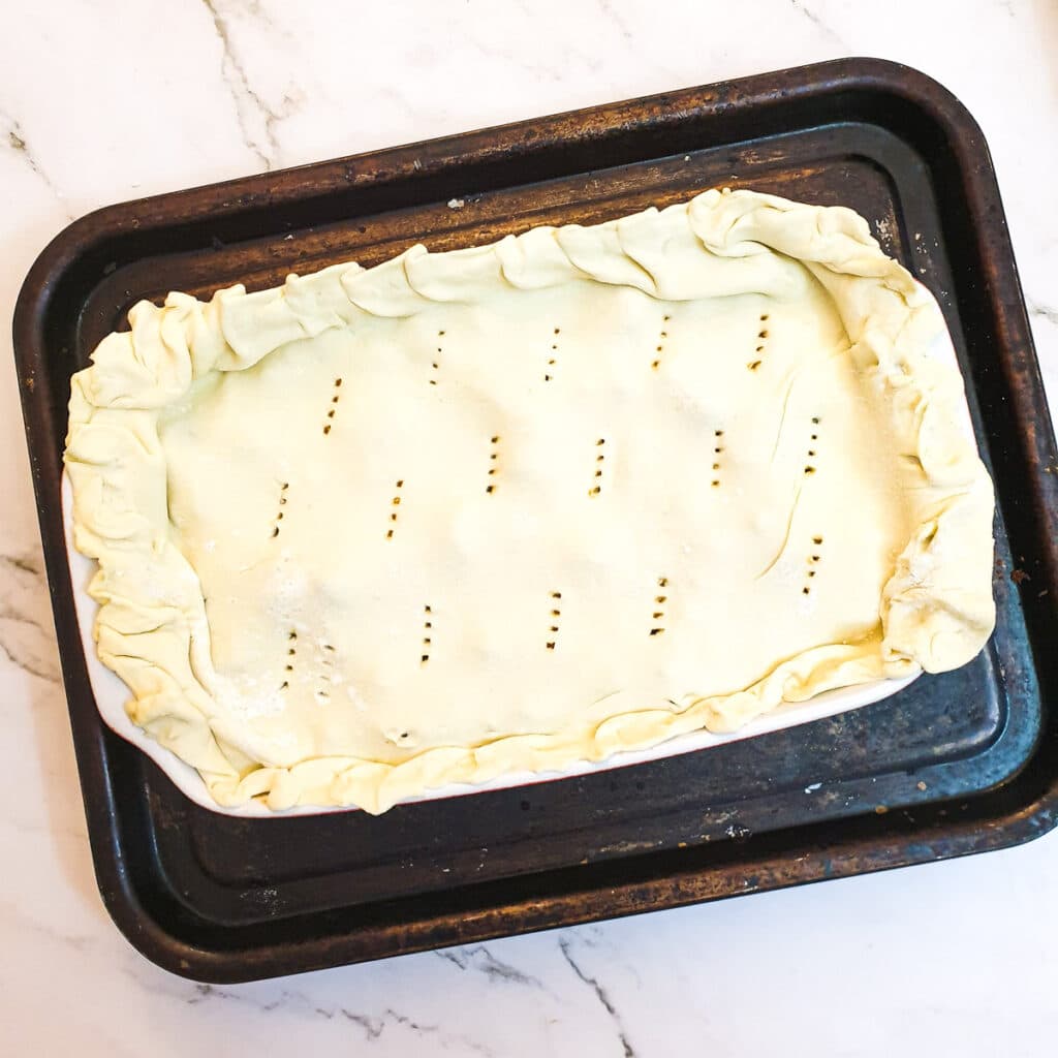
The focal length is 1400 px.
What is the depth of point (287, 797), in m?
0.471
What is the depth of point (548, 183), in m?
0.505
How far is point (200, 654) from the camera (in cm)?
48.2
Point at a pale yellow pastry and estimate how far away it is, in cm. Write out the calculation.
Position in the image: (529, 502)
Opposite edges: (97, 572), (967, 433)
Size in the image = sqrt((967 - 97)**2 + (572 - 433)**2) = 881 px
Physical size ~ 30.0 cm
Distance from the camera = focal length * physical size / size in the image = 1400 * 30.0 / 881 = 47.7 cm
